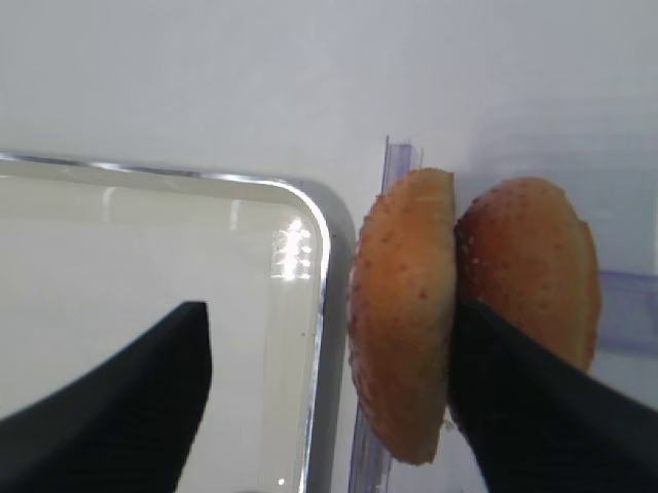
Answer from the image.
Please report the distance between the lens and the point at (x=62, y=274). Reply in plain English.
Roughly 26.6 centimeters from the viewpoint.

Please report the distance between the lens and the point at (x=62, y=111). Reply in plain English.
Roughly 26.8 centimeters from the viewpoint.

Please report the distance between the lens and the point at (x=24, y=166). Reply in plain English.
Roughly 25.7 centimeters from the viewpoint.

Please report the distance between the lens and the point at (x=440, y=158). Reply in plain English.
Roughly 23.1 centimeters from the viewpoint.

